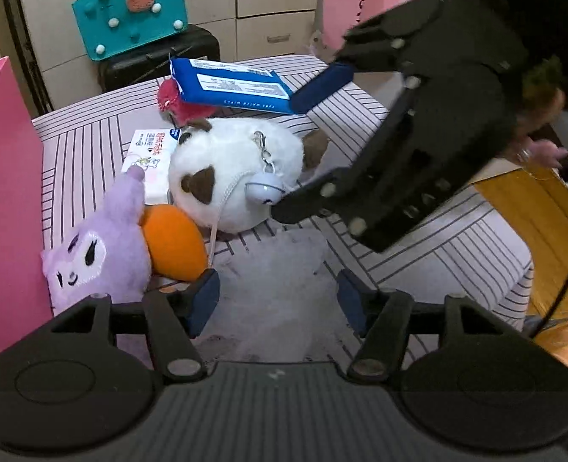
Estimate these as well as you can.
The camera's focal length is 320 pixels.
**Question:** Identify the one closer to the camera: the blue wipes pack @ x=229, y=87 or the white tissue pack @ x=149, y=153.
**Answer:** the white tissue pack

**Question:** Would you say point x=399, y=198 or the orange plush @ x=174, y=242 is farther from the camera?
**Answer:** the orange plush @ x=174, y=242

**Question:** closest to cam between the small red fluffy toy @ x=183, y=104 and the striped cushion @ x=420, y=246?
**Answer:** the striped cushion

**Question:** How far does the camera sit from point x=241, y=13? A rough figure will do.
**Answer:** about 0.91 metres

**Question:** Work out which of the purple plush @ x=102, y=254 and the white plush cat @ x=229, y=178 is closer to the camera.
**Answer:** the purple plush

